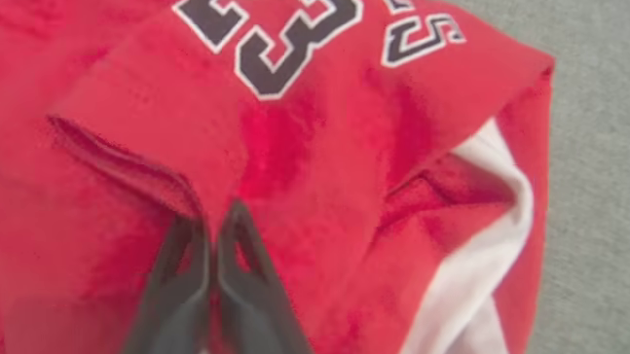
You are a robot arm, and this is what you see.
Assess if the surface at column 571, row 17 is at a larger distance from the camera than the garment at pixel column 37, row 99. Yes.
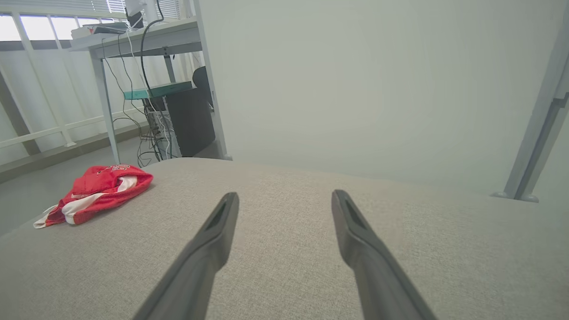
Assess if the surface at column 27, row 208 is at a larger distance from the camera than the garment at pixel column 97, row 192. Yes.
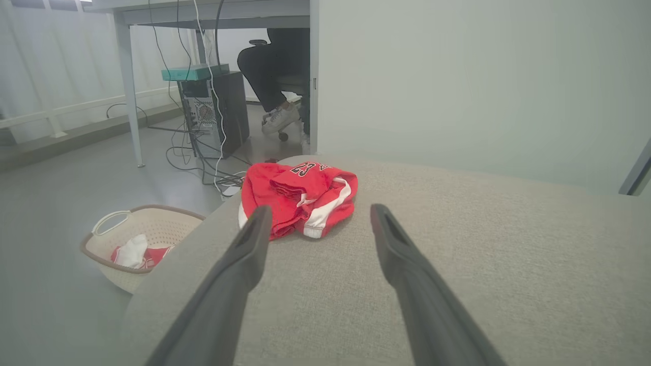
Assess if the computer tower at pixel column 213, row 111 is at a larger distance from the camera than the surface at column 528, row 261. Yes.
